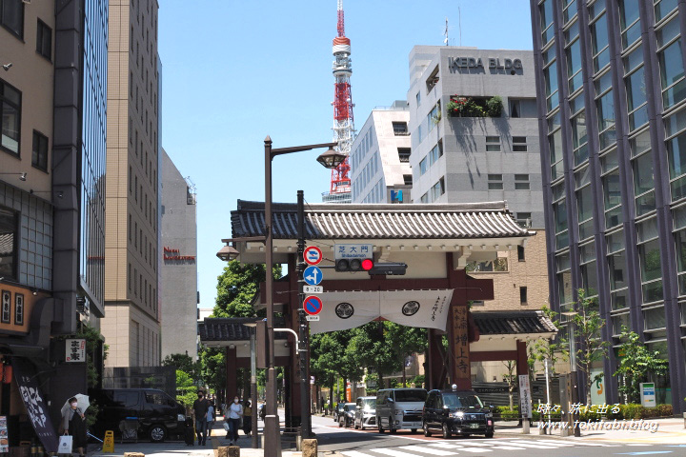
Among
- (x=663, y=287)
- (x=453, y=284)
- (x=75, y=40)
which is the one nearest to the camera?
(x=75, y=40)

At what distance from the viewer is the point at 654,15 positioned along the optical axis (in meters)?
42.4

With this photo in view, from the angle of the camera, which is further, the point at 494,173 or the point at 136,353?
the point at 494,173

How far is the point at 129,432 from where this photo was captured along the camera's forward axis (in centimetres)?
3438

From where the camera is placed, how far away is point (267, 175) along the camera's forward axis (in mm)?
23844

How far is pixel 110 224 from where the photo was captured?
5359cm

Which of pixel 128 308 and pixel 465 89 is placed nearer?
pixel 128 308

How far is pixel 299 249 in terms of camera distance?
25.1 m

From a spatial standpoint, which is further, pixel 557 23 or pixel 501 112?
pixel 501 112

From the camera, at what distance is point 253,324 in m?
27.5

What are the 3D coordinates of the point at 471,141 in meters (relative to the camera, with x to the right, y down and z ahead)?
(11.10, -7.55, 75.81)

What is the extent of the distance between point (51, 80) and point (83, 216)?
24.8 ft

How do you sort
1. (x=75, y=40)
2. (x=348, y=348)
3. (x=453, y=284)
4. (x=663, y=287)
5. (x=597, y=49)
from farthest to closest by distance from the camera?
(x=348, y=348) > (x=597, y=49) > (x=663, y=287) > (x=453, y=284) > (x=75, y=40)

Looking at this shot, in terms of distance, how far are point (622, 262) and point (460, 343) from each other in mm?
16331

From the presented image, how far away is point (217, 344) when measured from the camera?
3888cm

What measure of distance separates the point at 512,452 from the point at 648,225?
23.7 m

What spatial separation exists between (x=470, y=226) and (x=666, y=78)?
48.2 ft

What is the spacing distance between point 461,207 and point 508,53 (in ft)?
154

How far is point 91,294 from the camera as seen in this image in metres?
36.5

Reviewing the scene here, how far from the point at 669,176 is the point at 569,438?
670 inches

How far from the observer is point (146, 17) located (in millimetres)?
69500

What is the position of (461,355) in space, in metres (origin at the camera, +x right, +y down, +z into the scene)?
(4.54, 4.87, 33.50)

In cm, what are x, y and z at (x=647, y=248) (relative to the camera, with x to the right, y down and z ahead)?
(1502, 96, 4319)
